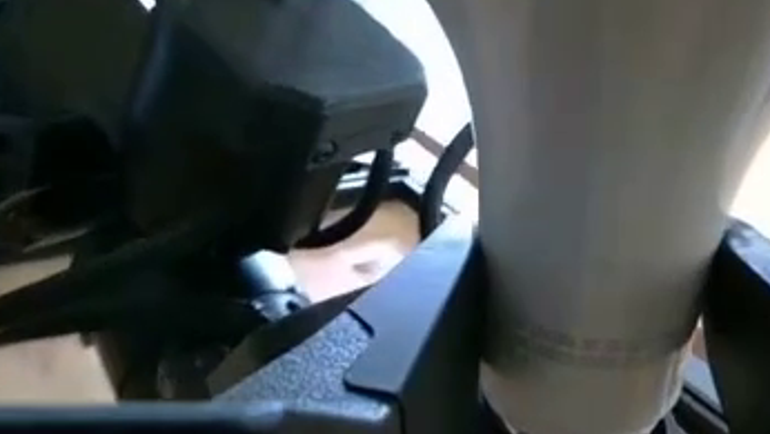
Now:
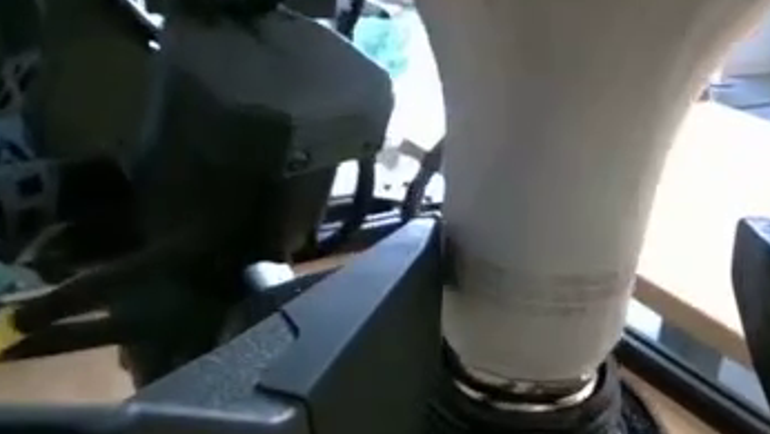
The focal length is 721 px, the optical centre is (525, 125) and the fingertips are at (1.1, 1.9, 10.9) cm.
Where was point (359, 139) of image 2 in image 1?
[389, 129]
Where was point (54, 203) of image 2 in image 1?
[28, 169]
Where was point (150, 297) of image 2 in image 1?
[139, 283]
